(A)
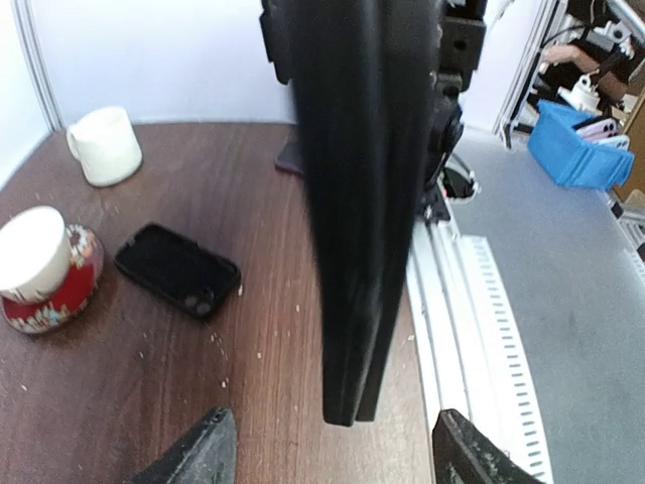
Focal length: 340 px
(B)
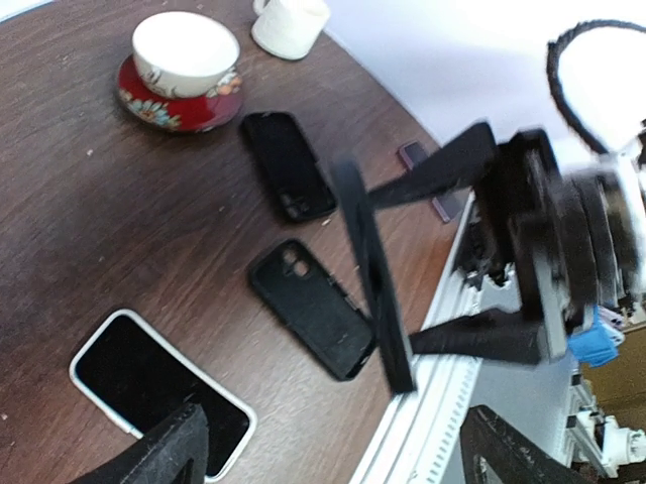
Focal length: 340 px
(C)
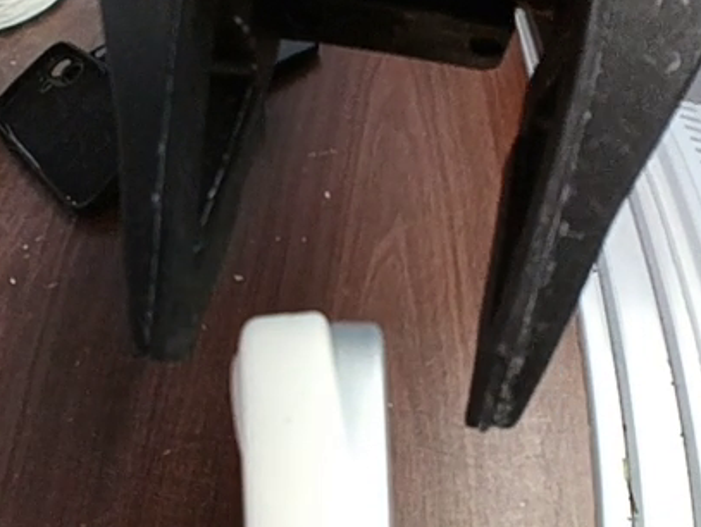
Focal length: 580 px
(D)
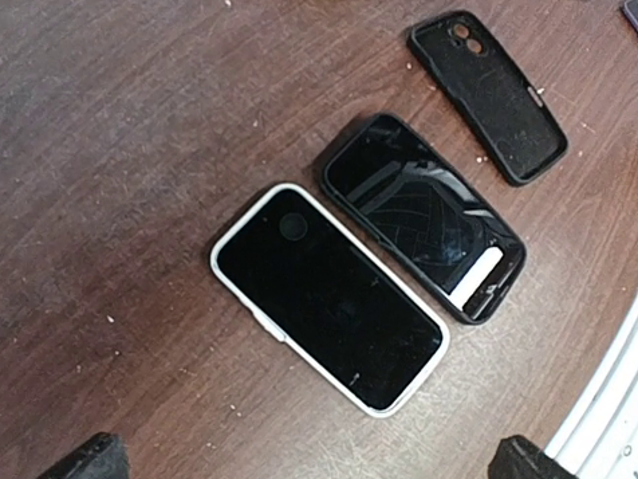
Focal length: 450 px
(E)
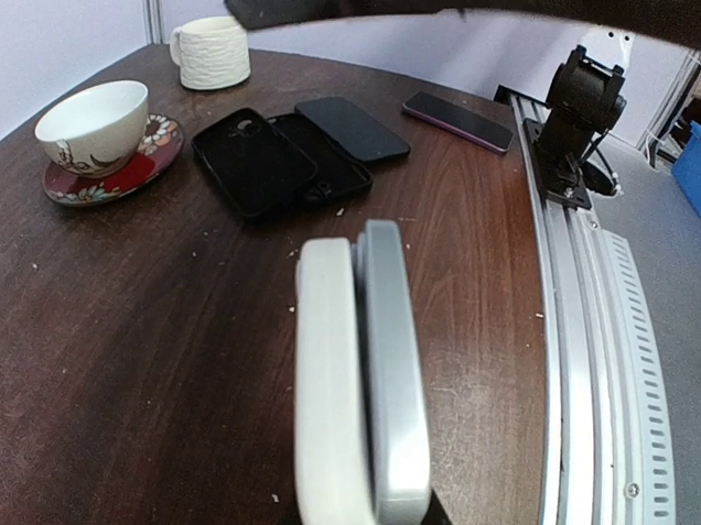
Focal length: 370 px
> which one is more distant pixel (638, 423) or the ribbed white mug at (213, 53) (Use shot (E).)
ribbed white mug at (213, 53)
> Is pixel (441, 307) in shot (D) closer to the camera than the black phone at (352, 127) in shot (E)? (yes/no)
yes
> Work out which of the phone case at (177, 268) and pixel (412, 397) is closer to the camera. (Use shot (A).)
pixel (412, 397)
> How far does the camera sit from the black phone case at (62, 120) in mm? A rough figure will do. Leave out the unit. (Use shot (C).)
318
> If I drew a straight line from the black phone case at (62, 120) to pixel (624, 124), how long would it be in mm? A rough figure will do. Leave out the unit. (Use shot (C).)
335
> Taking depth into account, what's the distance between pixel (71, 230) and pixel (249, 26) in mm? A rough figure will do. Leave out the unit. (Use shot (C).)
224
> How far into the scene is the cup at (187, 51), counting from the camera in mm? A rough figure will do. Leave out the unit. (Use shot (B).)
292
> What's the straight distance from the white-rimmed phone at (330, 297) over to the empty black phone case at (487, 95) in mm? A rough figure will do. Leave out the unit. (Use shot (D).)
205
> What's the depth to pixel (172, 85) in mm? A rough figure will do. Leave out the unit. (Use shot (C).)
71
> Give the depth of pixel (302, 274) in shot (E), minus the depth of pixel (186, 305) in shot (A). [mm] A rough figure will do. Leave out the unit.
-247
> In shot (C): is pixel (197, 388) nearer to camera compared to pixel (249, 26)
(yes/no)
no
